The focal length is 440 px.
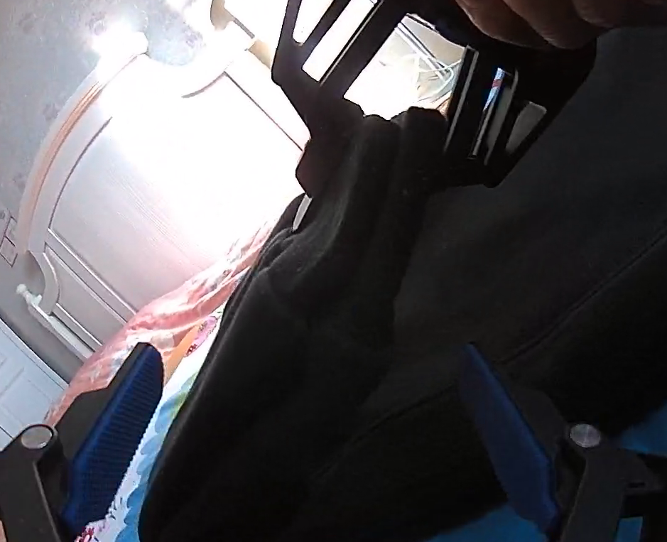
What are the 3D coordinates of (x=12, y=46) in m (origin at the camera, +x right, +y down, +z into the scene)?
(-0.977, -0.664, 0.935)

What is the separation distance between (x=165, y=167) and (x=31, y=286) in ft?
3.217

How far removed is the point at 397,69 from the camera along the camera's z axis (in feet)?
2.890

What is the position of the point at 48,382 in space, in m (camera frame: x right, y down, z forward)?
(-1.372, 0.575, 1.763)

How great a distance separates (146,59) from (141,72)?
0.113ft

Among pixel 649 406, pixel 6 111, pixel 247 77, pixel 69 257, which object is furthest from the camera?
pixel 69 257

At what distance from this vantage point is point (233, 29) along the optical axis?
0.841m

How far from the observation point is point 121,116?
1003 millimetres

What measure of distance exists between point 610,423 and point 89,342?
182.4 centimetres

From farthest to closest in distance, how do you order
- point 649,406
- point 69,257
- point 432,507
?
point 69,257 > point 432,507 > point 649,406

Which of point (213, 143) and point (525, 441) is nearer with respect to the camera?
point (525, 441)

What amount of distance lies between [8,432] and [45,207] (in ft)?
3.631

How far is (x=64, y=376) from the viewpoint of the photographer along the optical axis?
1804 mm

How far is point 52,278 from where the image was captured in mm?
1409

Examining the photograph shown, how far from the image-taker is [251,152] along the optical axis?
3.279 feet

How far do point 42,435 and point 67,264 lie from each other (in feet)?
5.096

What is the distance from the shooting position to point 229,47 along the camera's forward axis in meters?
0.863

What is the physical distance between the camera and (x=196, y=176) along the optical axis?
3.495 feet

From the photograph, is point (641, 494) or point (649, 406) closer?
point (641, 494)

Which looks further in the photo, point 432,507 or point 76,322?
point 76,322

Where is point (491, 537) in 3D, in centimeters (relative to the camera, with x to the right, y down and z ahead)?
(4.7, 8.0, 10.8)

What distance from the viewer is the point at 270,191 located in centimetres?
92.5

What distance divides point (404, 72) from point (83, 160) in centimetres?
92.2
